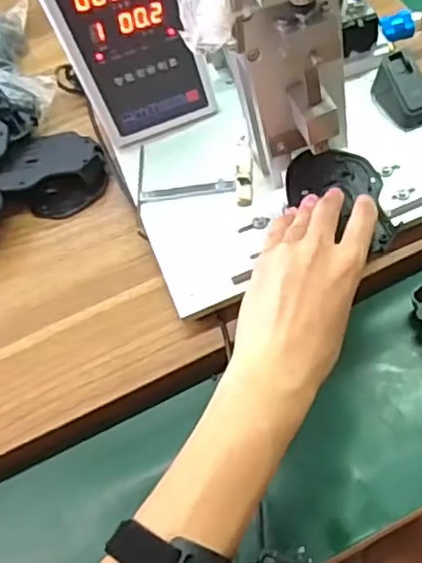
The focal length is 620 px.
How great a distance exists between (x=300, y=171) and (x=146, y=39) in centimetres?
17.8

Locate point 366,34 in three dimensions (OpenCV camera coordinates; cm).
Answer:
(14.9, -23.2, 58.8)

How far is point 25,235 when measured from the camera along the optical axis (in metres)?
0.64

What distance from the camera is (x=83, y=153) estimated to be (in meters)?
0.65

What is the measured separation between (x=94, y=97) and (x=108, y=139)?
51 mm

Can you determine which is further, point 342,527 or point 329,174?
point 329,174

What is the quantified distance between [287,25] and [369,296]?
24.7 cm

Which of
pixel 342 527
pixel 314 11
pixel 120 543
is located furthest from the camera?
pixel 342 527

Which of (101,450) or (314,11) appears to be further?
(101,450)

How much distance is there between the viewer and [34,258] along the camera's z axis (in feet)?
2.03

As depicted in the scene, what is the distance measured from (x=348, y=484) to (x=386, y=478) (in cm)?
2.9

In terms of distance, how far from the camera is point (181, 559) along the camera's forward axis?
0.32m

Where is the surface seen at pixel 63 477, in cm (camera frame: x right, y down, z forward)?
(-11.1, 15.4, 50.7)

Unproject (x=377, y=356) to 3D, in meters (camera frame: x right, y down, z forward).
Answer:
(0.142, 0.064, 0.511)

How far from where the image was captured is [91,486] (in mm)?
506

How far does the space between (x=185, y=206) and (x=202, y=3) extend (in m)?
0.20

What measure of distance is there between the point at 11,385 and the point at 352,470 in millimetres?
280

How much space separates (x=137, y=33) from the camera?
55.3 centimetres

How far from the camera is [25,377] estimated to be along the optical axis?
1.735 ft

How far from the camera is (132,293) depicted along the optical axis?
1.836ft

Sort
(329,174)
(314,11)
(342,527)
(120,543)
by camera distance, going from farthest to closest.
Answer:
(329,174)
(342,527)
(314,11)
(120,543)

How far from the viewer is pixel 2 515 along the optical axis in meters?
0.50
